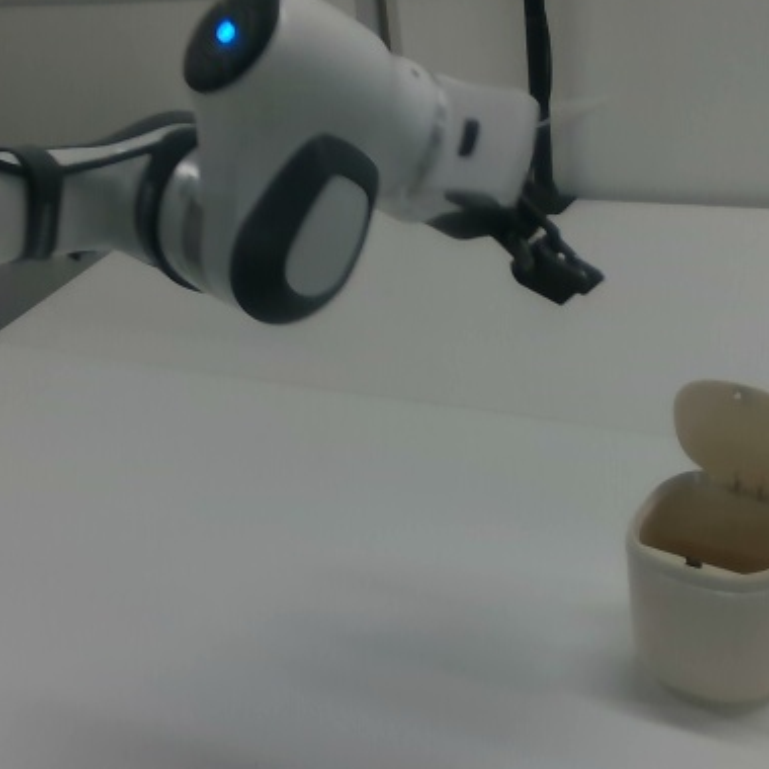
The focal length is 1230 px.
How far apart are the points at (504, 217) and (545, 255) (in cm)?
3.7
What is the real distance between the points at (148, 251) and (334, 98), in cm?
15.9
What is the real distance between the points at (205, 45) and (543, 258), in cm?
26.5
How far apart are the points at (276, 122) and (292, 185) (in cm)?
3.4
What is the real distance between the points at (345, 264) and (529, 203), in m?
0.187
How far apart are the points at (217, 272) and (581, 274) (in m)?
0.277
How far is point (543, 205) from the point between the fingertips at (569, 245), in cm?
3.8
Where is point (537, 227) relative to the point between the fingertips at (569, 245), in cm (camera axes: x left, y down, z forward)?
3.5, 0.1, -7.7
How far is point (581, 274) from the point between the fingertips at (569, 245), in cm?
8.5
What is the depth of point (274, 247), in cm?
67.7
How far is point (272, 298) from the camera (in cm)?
69.9
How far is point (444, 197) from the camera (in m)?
0.749
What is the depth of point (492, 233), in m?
0.819
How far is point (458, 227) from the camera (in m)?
0.807
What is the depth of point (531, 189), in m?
0.912
